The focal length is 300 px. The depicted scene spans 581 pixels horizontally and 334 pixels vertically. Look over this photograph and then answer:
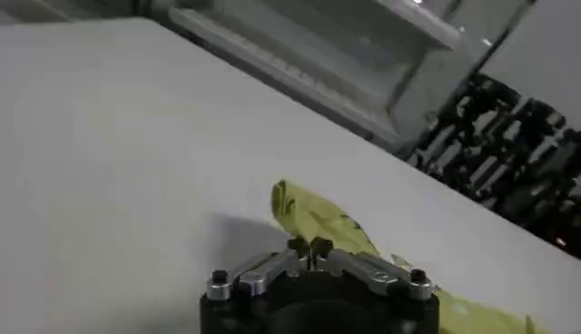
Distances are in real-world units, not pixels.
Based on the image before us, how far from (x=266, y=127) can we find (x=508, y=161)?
1283 mm

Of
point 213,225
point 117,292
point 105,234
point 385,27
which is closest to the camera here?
point 117,292

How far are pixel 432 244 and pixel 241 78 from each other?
441 millimetres

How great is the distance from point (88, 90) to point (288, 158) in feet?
0.797

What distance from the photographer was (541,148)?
4.699 ft

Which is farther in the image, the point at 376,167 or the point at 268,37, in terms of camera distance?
the point at 268,37

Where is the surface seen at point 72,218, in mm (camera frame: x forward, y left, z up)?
(199, 147, -32)

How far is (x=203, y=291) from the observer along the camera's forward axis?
20.3 centimetres

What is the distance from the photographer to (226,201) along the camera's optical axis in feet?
0.937

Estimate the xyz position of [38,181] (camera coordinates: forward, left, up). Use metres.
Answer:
(0.208, 0.177, -0.007)

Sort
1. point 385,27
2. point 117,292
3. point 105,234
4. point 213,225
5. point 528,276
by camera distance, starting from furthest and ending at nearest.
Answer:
point 385,27
point 528,276
point 213,225
point 105,234
point 117,292

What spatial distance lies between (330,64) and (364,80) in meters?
0.171

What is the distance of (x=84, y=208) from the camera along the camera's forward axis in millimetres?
208

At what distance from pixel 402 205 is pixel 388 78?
1042mm

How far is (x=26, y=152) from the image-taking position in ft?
0.726

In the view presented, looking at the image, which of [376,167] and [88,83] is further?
[376,167]

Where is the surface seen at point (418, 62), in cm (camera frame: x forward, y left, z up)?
(130.3, -55.7, 47.5)

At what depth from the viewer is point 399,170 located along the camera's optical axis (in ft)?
1.991

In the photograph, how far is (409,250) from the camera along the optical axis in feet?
1.243

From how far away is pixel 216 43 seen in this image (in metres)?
1.008

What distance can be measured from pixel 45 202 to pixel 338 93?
3.637ft

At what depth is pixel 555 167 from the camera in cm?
134.0

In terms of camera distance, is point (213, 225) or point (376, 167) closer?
point (213, 225)
